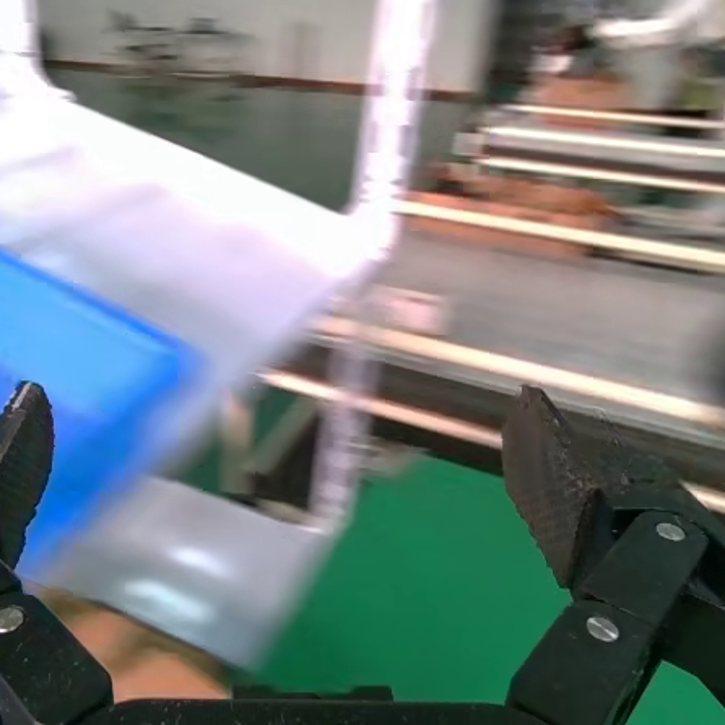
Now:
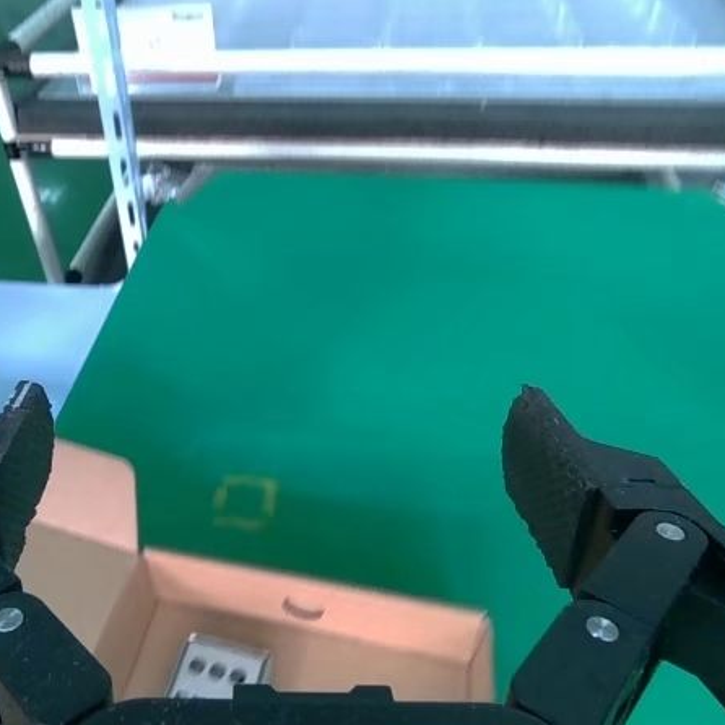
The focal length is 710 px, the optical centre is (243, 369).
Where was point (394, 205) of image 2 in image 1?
hidden
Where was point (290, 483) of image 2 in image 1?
out of view
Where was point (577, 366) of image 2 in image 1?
out of view
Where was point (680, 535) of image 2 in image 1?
on the gripper
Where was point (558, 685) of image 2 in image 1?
on the gripper
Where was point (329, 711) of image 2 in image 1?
on the gripper
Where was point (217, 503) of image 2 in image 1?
out of view
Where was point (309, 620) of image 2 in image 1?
out of view
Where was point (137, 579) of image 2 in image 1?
out of view
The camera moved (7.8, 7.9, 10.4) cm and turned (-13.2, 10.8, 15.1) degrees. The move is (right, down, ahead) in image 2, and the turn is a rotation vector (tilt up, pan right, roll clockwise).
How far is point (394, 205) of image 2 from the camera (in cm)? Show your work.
Same point in image 1: hidden, so can't triangulate
Estimated depth ~ 68.1 cm
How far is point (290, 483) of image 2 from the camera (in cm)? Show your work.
Same point in image 1: out of view, so can't triangulate
Estimated depth ~ 45.7 cm
